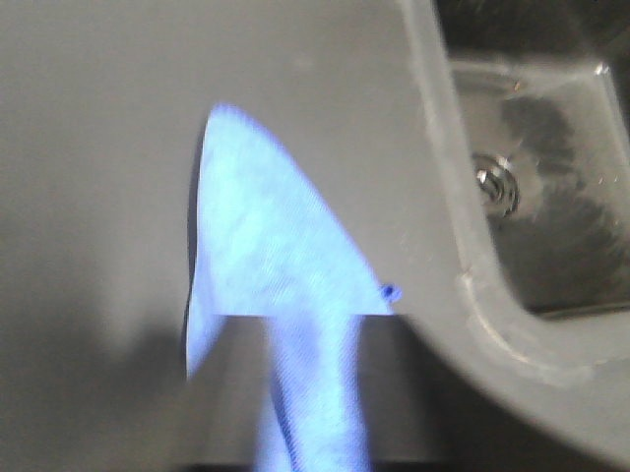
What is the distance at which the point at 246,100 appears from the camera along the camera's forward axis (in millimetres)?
255

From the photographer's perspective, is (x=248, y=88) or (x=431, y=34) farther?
(x=431, y=34)

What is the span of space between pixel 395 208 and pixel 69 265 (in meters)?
0.157

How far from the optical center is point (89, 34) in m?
0.241

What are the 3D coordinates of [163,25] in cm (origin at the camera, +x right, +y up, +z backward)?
(-7.8, 10.1, -25.5)

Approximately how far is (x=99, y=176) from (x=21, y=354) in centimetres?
7.9

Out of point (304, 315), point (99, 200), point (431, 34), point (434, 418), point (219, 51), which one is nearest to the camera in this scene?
point (434, 418)

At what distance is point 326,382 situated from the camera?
0.186m

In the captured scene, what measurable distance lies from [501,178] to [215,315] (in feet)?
1.760

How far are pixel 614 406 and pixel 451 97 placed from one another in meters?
0.192

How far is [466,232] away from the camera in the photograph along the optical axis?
267 millimetres

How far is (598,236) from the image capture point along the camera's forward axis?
0.645m

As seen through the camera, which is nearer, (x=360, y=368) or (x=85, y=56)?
(x=360, y=368)

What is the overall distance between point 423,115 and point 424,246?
80mm

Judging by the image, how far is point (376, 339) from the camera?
0.102 meters

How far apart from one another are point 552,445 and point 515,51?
0.716 metres

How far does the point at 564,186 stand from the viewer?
0.663 m

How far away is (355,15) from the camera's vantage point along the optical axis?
0.297 metres

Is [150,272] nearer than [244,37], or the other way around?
[150,272]

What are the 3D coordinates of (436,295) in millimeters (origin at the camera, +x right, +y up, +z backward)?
(63, -39, -250)

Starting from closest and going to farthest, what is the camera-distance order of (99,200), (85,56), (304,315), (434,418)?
(434,418)
(304,315)
(99,200)
(85,56)

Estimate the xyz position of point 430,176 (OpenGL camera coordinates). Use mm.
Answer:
(65, 24, -273)

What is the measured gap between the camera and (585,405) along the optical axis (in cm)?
25.4
